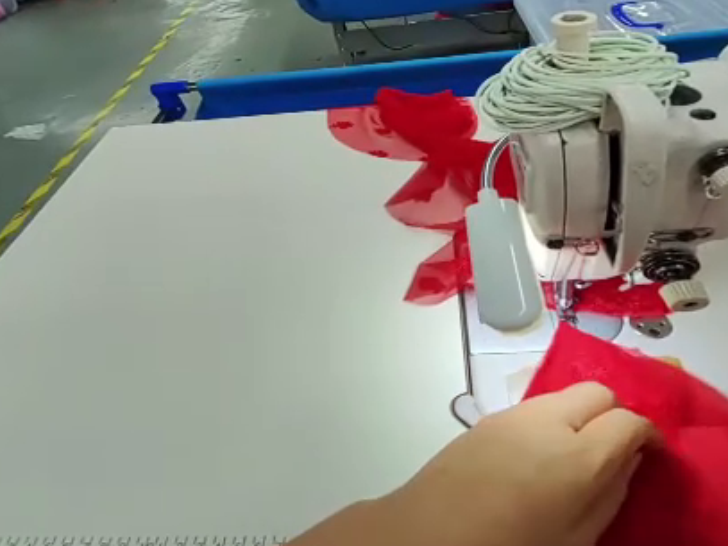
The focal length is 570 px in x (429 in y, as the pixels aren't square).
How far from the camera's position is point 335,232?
1.540 ft

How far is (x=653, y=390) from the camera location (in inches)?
13.48

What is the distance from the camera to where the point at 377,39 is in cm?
194.0

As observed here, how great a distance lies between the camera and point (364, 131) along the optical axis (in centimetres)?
57.2

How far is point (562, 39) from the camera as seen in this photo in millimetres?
193

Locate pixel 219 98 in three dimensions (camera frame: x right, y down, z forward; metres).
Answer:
(-0.206, -0.320, 0.757)

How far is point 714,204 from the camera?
0.216 m

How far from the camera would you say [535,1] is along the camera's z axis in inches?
41.68

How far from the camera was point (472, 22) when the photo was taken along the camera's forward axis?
1861mm

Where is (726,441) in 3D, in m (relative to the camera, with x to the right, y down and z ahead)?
(0.186, 0.110, 0.323)

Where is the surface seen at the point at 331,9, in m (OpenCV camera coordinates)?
(-0.115, -1.127, 1.649)

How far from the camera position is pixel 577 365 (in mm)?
361
